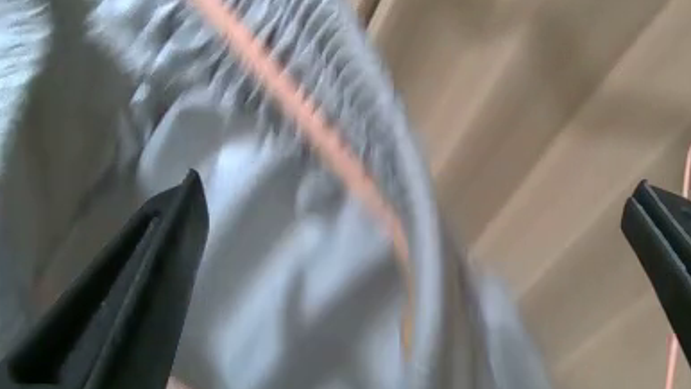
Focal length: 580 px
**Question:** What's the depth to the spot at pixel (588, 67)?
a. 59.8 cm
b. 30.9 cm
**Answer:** a

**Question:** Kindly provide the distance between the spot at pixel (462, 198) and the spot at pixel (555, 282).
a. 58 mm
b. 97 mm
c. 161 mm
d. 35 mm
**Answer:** c

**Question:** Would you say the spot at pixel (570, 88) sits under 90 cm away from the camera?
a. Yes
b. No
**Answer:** a

